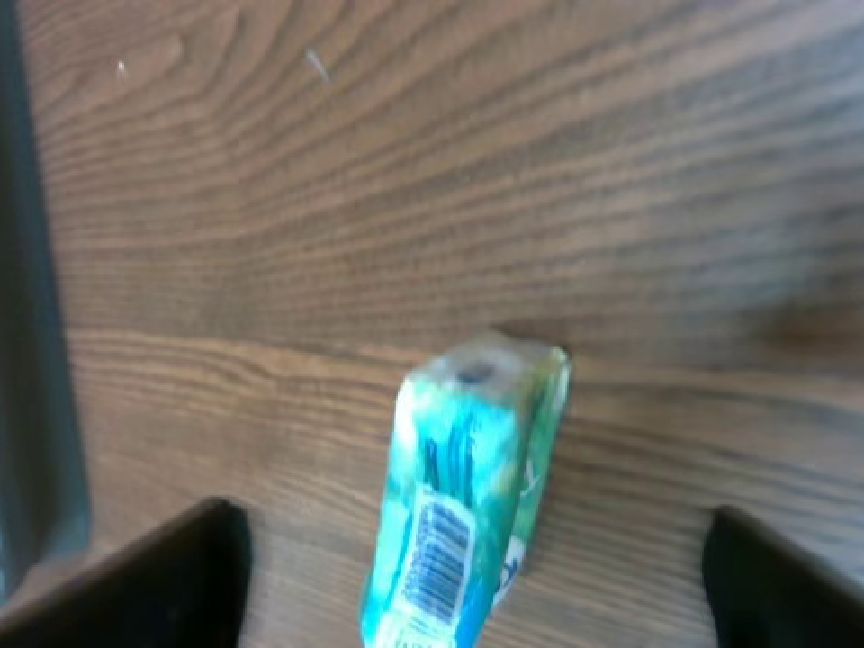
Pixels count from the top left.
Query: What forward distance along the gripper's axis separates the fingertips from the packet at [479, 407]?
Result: 3.0 cm.
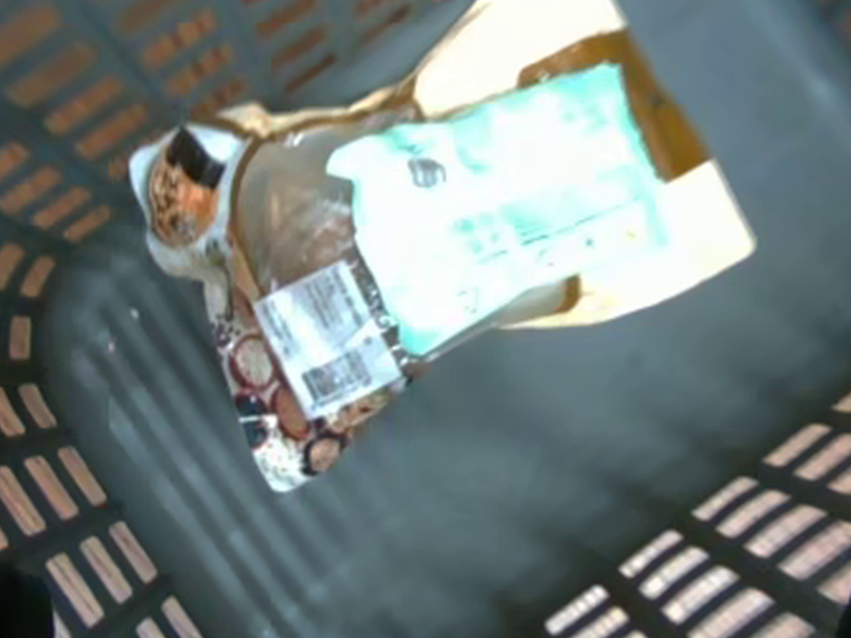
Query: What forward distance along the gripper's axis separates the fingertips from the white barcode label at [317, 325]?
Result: 20.0 cm.
